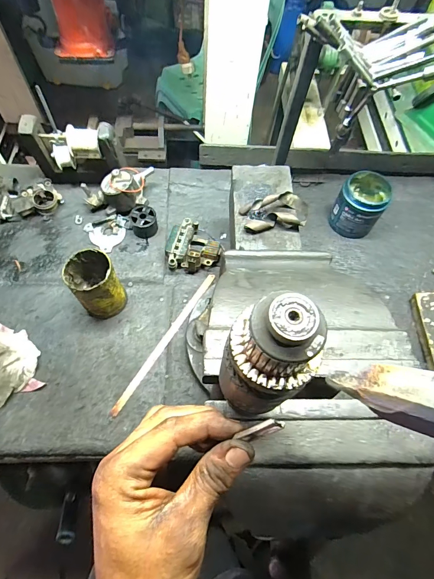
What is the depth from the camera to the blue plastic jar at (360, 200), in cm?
67.5
